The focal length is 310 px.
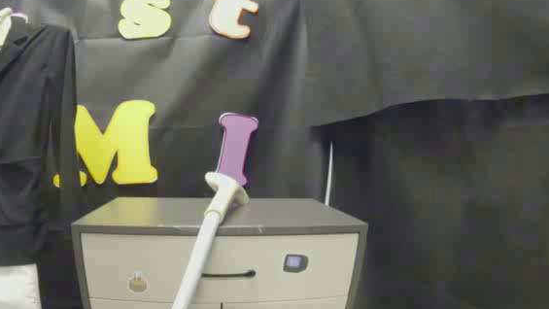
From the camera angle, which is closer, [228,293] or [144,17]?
[228,293]

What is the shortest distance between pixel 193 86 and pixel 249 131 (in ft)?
0.858

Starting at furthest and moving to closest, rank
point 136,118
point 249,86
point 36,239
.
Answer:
point 249,86 → point 136,118 → point 36,239

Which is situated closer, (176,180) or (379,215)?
(379,215)

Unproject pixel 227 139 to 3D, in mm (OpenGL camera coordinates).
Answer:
(-157, 60, -1061)

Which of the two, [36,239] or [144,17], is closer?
[36,239]

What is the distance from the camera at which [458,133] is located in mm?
598

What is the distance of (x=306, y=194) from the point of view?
1.099 metres

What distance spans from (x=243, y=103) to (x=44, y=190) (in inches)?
28.97

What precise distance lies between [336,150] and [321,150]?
0.057 metres

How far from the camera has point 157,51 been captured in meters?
1.003

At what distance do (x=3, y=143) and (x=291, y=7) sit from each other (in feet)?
3.613

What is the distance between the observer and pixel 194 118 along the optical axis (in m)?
1.030

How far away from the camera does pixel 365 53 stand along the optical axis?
0.778 m

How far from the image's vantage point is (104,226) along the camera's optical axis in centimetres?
44.3

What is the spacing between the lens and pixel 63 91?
55.7 centimetres

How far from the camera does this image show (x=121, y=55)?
0.963 m

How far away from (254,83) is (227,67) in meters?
0.112

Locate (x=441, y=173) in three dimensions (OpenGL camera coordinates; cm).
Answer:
(38.4, -3.3, -63.8)

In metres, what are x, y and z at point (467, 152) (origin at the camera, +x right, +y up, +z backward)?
(0.414, 0.024, -0.571)

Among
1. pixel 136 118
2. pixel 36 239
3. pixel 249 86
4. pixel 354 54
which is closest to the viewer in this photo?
pixel 36 239

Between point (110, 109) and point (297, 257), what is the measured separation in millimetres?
816

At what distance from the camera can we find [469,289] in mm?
500
